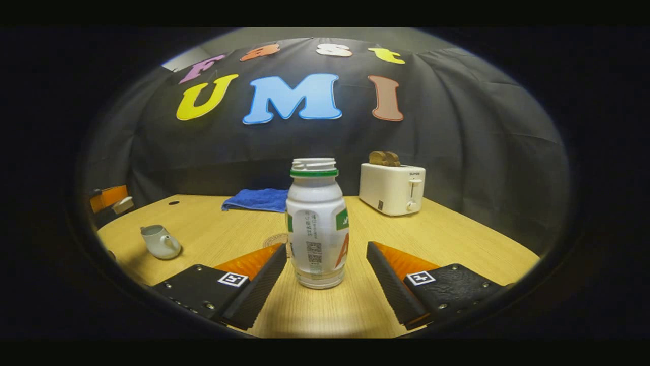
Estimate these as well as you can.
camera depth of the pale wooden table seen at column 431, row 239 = 28 cm.
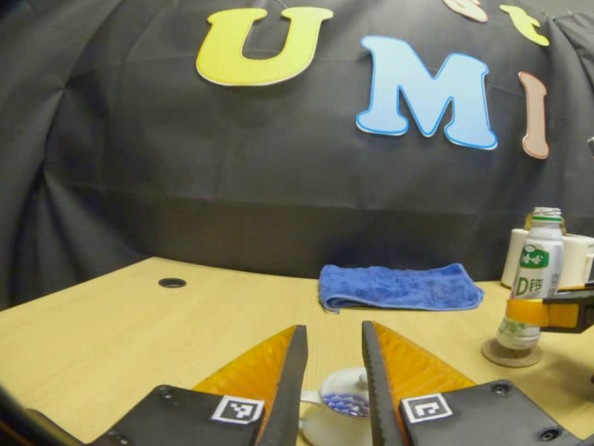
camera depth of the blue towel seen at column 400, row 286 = 52 cm.
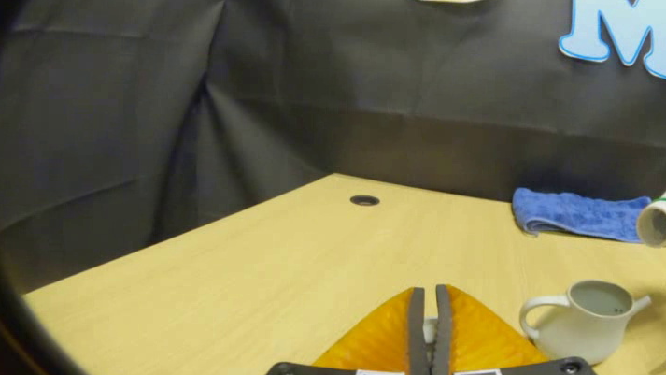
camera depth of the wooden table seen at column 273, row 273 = 33 cm.
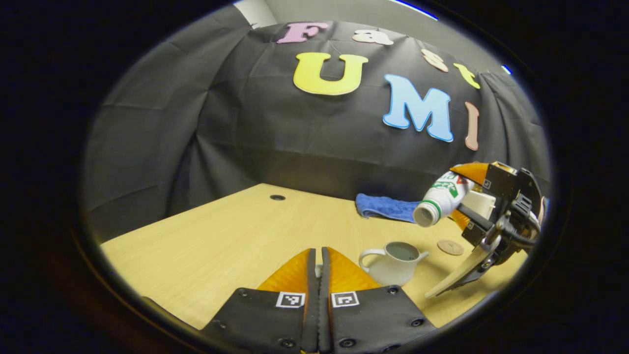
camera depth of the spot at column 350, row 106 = 63 cm.
